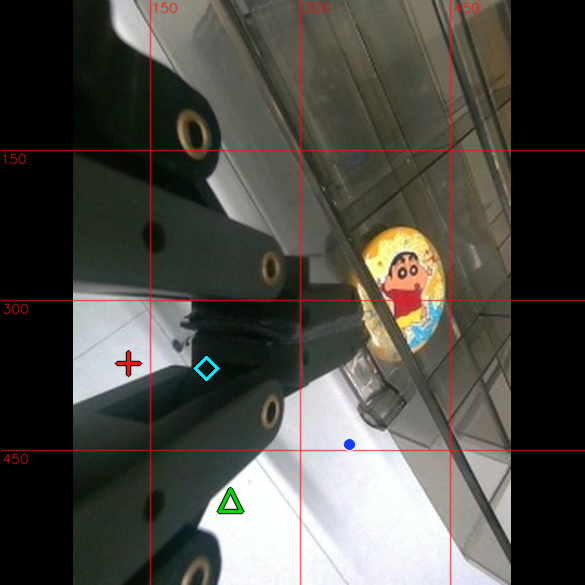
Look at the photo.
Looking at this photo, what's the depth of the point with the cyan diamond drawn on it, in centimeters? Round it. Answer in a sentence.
From where the picture was taken, the point with the cyan diamond drawn on it is about 9 cm away.

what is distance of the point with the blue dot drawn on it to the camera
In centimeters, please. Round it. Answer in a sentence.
Relative to the camera, the point with the blue dot drawn on it sits at a depth of 22 cm.

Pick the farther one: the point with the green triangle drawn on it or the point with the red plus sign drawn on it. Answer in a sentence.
Comparing the point with the green triangle drawn on it with the point with the red plus sign drawn on it, the object at greater depth is the point with the green triangle drawn on it.

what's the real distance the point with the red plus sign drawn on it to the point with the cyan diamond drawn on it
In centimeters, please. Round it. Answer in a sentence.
As the crow flies, the point with the red plus sign drawn on it to the point with the cyan diamond drawn on it is 8 cm.

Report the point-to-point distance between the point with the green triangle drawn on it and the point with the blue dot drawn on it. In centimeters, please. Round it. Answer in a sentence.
The distance from the point with the green triangle drawn on it to the point with the blue dot drawn on it is 7 cm.

